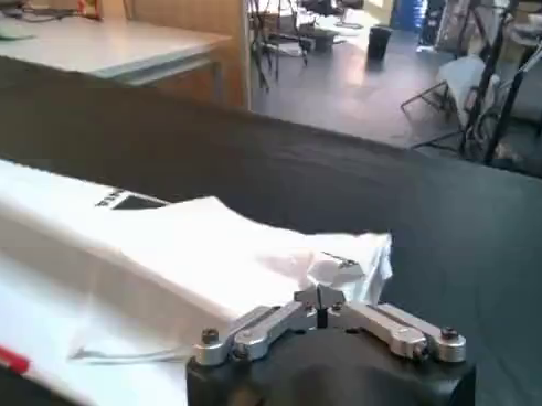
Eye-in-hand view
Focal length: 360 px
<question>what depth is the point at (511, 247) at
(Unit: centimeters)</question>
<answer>33.0 cm.</answer>
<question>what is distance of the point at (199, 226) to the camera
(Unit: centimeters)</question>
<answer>33.0 cm.</answer>
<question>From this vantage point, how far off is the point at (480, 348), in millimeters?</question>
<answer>240 mm.</answer>
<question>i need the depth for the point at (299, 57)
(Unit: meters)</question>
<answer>4.660 m.</answer>
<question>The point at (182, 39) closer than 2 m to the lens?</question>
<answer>Yes.</answer>
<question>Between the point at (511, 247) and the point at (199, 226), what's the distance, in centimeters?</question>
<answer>29.9 cm.</answer>
